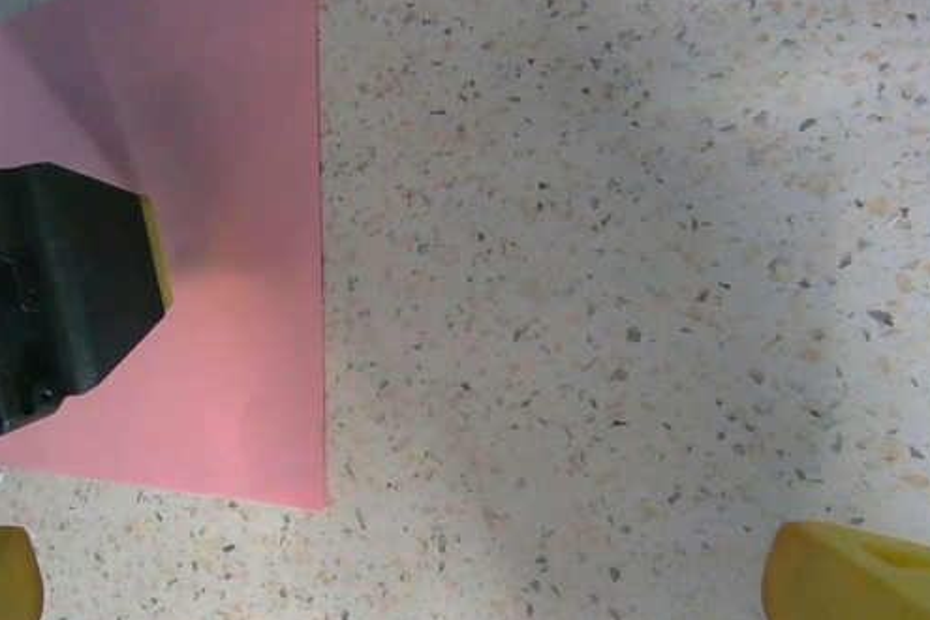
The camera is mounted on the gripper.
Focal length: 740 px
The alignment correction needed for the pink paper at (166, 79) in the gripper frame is 3 inches to the left and 1 inch up.
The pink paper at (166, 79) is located 9 inches from the end effector's fingertips.
